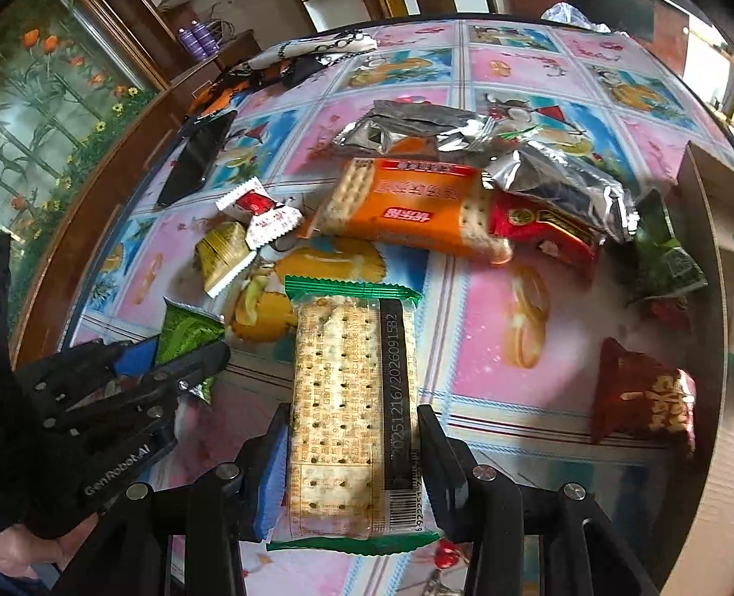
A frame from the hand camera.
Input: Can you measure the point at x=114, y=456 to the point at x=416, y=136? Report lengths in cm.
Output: 23.0cm
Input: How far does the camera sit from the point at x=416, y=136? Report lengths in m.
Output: 0.185m
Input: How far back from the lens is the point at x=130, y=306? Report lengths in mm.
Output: 235mm
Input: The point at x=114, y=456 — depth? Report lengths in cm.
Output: 7.2cm
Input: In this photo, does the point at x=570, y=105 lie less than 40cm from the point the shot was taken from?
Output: yes
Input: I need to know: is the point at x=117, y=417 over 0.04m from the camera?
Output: yes
